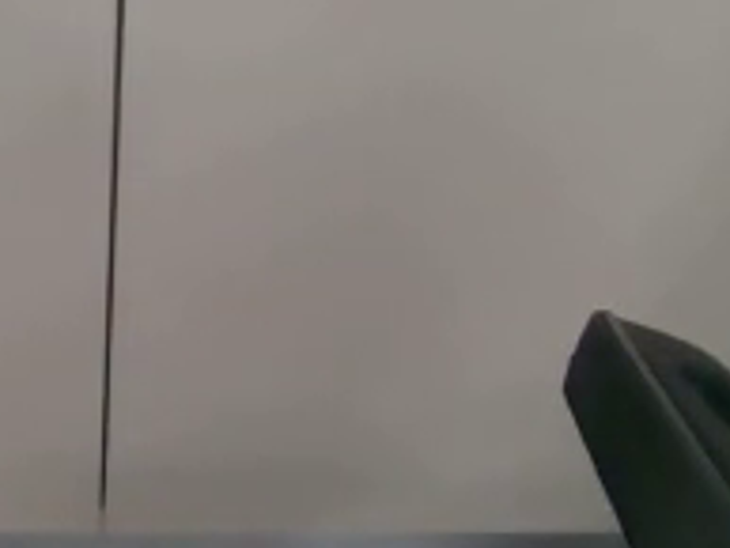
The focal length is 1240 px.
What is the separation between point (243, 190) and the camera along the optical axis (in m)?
0.550

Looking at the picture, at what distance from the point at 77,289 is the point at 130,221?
1.85 inches

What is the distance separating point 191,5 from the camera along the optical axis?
481 millimetres

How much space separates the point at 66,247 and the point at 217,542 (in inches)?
12.71

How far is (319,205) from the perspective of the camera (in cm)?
56.4

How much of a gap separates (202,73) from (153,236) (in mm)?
85

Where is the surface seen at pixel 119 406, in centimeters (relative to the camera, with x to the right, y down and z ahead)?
(-12.6, 6.7, 62.8)

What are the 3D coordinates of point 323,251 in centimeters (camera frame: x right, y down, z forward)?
(-2.2, -1.0, 58.5)

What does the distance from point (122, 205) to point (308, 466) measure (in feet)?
0.719

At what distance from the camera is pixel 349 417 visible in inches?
26.42

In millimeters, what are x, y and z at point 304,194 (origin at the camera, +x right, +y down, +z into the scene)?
(-29, -35, 559)

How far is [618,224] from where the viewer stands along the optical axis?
61.1 centimetres

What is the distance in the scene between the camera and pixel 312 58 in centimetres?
51.1

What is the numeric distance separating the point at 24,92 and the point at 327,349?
0.214 meters

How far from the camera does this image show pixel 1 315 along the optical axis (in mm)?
568

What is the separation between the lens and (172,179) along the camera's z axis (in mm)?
535

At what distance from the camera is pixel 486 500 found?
745 mm
